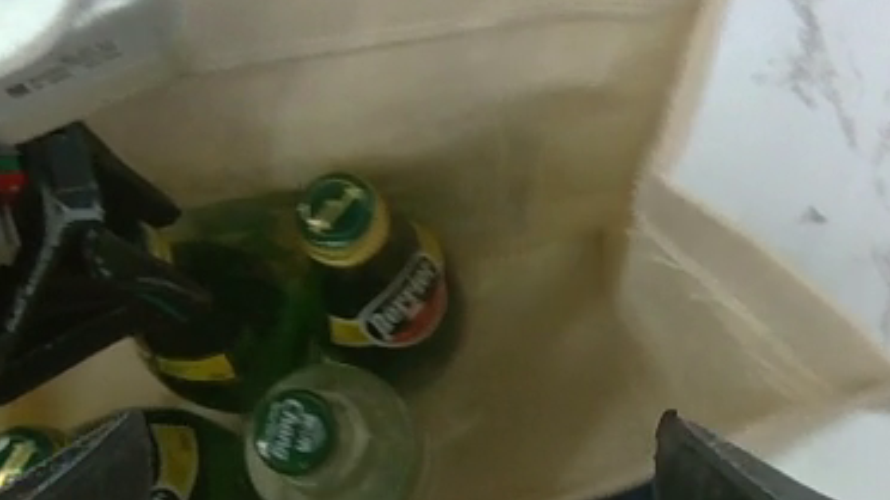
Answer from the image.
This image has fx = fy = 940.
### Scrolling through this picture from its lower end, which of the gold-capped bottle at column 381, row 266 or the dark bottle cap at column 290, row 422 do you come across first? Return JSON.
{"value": "the dark bottle cap"}

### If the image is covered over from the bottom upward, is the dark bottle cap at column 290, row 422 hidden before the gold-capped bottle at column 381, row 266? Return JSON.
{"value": "yes"}

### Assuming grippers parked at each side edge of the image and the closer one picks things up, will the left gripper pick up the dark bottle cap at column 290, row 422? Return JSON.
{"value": "yes"}

